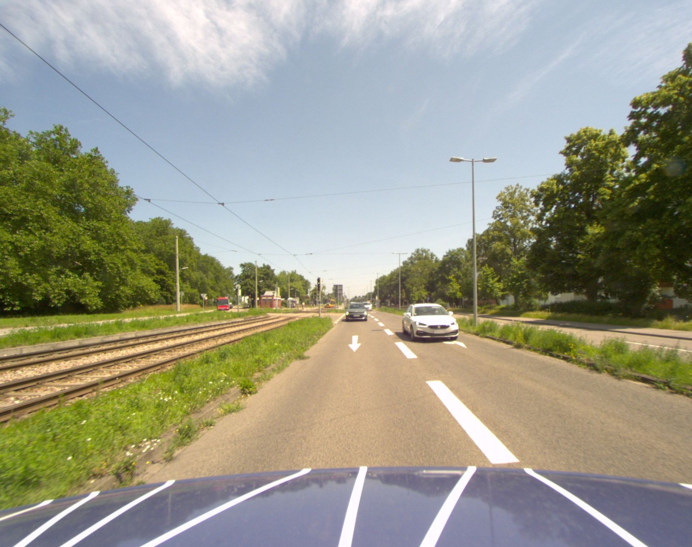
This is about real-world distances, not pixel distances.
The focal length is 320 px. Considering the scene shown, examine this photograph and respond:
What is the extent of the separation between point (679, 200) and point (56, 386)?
3316cm

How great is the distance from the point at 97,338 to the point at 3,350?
3.17 metres

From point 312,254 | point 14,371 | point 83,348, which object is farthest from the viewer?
point 312,254

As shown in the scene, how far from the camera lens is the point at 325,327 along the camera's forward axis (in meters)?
18.9

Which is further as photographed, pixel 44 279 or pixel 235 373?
pixel 44 279

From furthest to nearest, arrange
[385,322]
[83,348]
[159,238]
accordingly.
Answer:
[159,238] → [385,322] → [83,348]

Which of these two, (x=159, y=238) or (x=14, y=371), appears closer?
(x=14, y=371)

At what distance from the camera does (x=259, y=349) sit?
9.22 metres

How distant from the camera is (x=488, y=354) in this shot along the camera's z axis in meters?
9.60

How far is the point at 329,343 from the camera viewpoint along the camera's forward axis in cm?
1360

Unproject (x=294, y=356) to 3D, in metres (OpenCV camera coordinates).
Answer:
(-1.53, 2.56, 9.65)

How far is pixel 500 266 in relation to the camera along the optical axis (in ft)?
154

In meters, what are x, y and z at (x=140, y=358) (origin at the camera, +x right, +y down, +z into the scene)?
(-5.70, 2.42, 9.12)

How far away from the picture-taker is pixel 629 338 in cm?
1372

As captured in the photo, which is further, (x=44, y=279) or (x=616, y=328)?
(x=44, y=279)

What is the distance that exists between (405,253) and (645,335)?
33.7 meters

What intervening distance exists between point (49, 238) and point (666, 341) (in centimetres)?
4382

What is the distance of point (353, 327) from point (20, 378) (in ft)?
53.0

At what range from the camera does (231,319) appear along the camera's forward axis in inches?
1080

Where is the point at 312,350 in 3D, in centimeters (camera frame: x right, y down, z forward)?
(-119, 285, 1166)

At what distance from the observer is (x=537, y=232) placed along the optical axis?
3514 cm

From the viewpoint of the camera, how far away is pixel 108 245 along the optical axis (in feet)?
131

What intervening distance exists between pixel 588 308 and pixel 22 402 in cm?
3404
